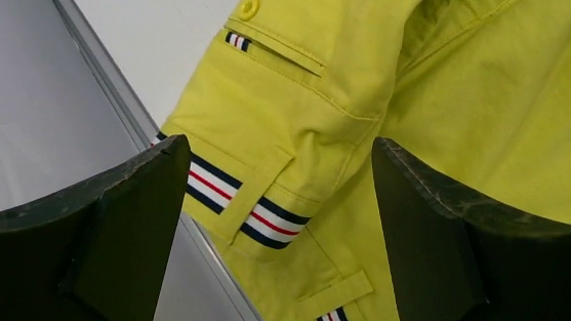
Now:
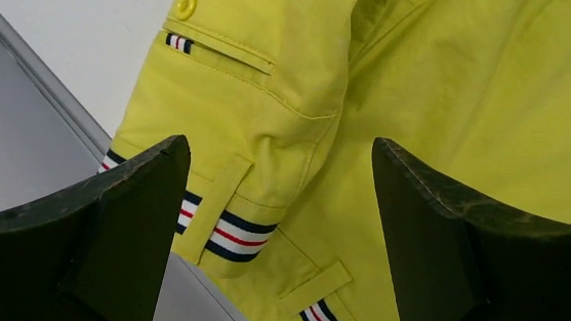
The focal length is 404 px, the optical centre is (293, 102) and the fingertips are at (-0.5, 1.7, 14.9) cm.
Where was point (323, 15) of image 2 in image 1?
[378, 24]
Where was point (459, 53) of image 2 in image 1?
[504, 76]
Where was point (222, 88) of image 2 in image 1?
[273, 86]
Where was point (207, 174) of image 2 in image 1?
[249, 161]
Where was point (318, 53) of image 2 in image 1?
[369, 58]
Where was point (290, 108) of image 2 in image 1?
[337, 106]
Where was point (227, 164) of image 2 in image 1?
[269, 155]
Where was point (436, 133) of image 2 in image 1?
[473, 152]
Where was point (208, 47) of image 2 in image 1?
[265, 46]
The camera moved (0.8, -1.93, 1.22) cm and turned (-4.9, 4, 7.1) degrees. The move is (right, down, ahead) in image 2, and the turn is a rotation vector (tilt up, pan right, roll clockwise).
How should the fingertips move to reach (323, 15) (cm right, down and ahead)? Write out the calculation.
Same point in image 1: (378, 24)
Lens distortion: small
Without the rotation = (378, 24) rotated by (4.9, -4, -7.1) degrees = (338, -20)
Shift in y = -20 - 15 = -35 px
Pixels from centre = -20 - 102 = -122 px
Depth = (focal length * move down - pixels from centre * move ahead) / shift = (404 * (-1.93) - (-122) * 1.22) / (-35) = (-779.72 - (-148.84)) / (-35) = -630.88 / (-35) = 18.0 cm
Right of the camera = (x - centre x) * depth / focal length = (323 - 293) * 18.0 / 404 = 1.3 cm
Down from the camera = (y - centre y) * depth / focal length = (15 - 102) * 18.0 / 404 = -3.9 cm
Offset = (right, down, depth) - fingertips = (1.3, -3.9, 18.0) - (-0.5, 1.7, 14.9) = (1.8, -5.6, 3.1) cm
Between the fingers? no
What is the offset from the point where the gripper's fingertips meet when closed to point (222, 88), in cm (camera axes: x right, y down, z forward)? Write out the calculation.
Same point in image 1: (273, 86)
Lens distortion: small
Without the rotation = (273, 86) rotated by (4.9, -4, -7.1) degrees = (240, 55)
Shift in y = 55 - 88 = -33 px
Pixels from centre = 55 - 102 = -47 px
Depth = (focal length * move down - pixels from centre * move ahead) / shift = (404 * (-1.93) - (-47) * 1.22) / (-33) = (-779.72 - (-57.34)) / (-33) = -722.38 / (-33) = 21.9 cm
Right of the camera = (x - centre x) * depth / focal length = (222 - 293) * 21.9 / 404 = -3.8 cm
Down from the camera = (y - centre y) * depth / focal length = (88 - 102) * 21.9 / 404 = -0.8 cm
Offset = (right, down, depth) - fingertips = (-3.8, -0.8, 21.9) - (-0.5, 1.7, 14.9) = (-3.3, -2.5, 7.0) cm
Between the fingers? no
